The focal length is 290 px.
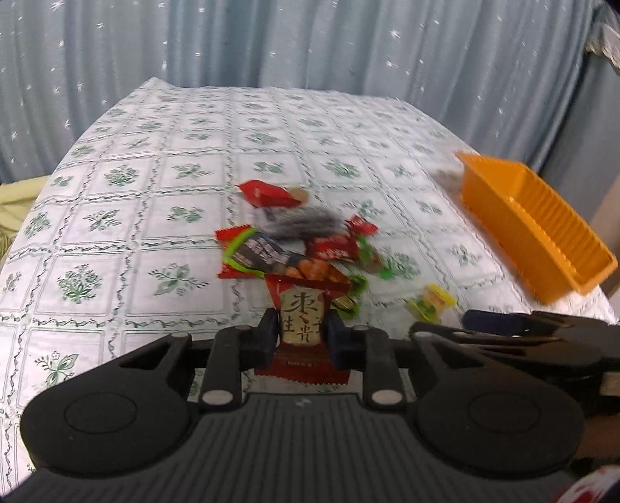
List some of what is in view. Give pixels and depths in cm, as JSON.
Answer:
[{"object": "beige label", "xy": [301, 323], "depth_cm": 13.7}]

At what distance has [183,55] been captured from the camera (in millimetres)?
606

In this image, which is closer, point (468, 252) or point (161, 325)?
point (161, 325)

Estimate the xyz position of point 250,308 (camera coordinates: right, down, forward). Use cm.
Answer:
(-4.0, 5.0, 21.9)

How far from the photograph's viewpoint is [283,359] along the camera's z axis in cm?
13.4

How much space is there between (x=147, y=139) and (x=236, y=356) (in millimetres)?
430

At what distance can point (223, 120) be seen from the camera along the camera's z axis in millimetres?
471

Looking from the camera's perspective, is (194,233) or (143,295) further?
(194,233)

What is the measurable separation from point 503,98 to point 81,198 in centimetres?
144.3

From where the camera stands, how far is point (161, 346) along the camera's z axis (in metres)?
0.09

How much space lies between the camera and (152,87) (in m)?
0.57

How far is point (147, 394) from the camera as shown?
5.6 cm

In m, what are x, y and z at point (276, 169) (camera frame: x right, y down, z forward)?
(-0.034, -0.098, 0.370)

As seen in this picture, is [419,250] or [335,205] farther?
[335,205]

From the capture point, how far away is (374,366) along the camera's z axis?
76 millimetres

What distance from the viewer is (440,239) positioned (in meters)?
0.31

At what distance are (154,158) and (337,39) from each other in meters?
0.65

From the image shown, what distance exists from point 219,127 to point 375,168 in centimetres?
26.3
